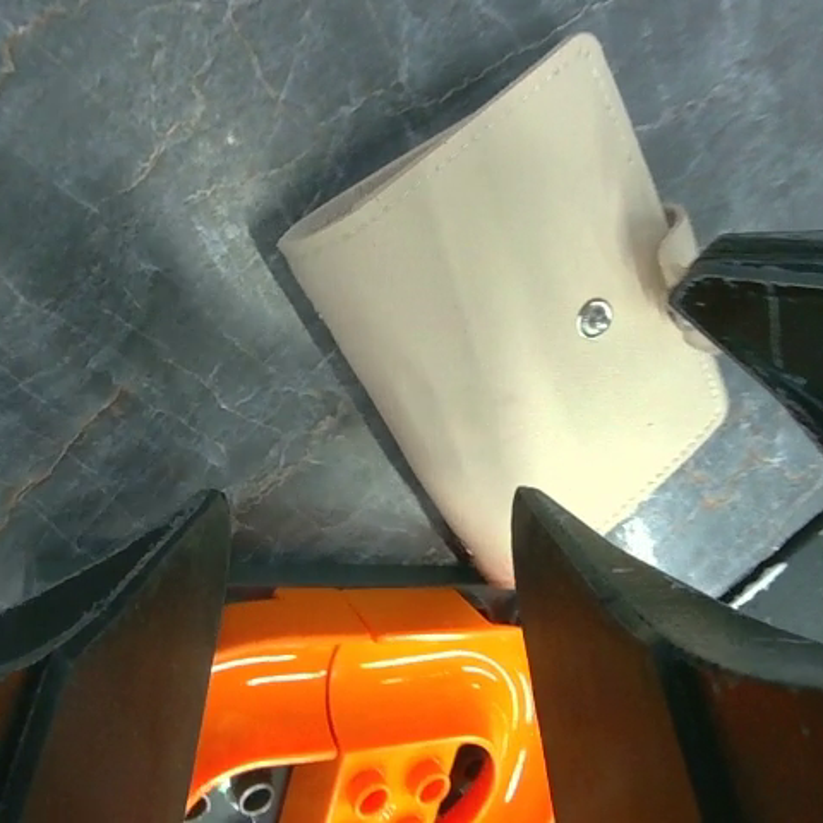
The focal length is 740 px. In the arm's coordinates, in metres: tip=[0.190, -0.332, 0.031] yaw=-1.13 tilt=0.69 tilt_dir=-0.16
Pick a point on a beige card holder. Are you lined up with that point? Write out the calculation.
Beige card holder: at (468, 264)
Where the gripper would land if lowered vertically: (324, 466)
Offset right in the picture ≈ 0.022 m
Offset up in the picture ≈ 0.046 m
Picture right, in the arm's axes = (cos(yaw), sin(yaw)) = (cos(-1.13), sin(-1.13)) = (0.427, -0.904)
Picture up, in the arm's axes = (-sin(yaw), cos(yaw)) = (0.904, 0.427)
Move = offset right × picture right + offset up × picture up = 0.022 × (0.427, -0.904) + 0.046 × (0.904, 0.427) = (0.051, 0.000) m
Target = tip + move = (0.190, -0.332) + (0.051, 0.000) = (0.241, -0.332) m
Distance to move = √(0.051² + 0.000²) = 0.051 m
Lined up (within 0.02 m)? 0.051 ≥ 0.02, so no
